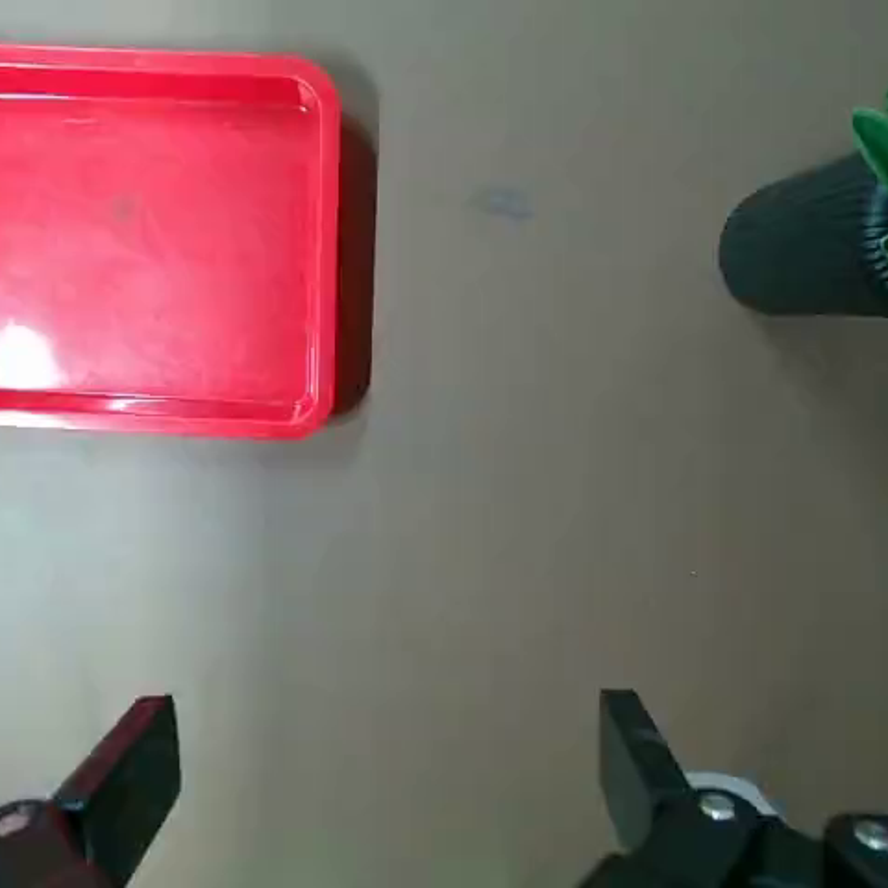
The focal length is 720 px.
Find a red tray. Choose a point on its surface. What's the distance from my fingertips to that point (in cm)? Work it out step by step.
Where the fingertips would meet: at (394, 698), depth ≈ 15.6 cm
Red tray: at (108, 221), depth ≈ 53.1 cm
Forward = object depth - fingertip depth = 53.1 - 15.6 = 37.5 cm
Right of the fingertips ≈ -23.4 cm
Down from the fingertips ≈ -22.3 cm
Total distance = √(forward² + right² + down²) = √(37.5² + (-23.4)² + (-22.3)²) = 49.5 cm
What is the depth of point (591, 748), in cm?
60.4
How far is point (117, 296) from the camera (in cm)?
54.2
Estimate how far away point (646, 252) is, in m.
0.526
